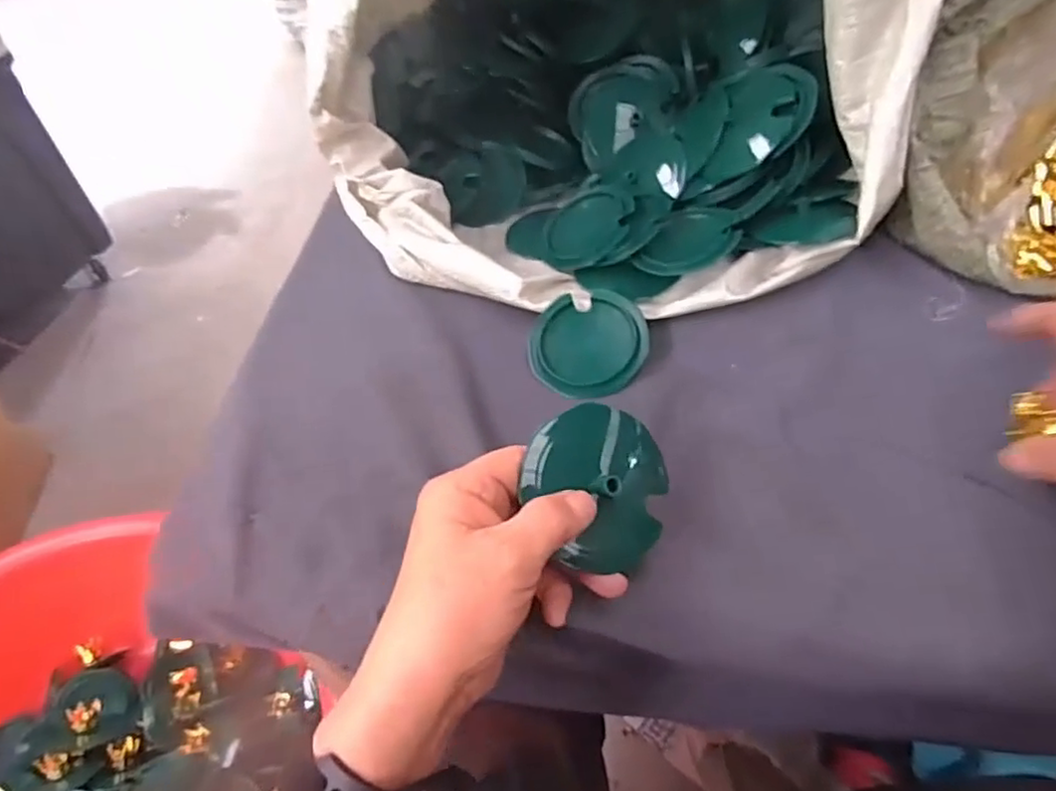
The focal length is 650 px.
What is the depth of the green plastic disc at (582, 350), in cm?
42.0
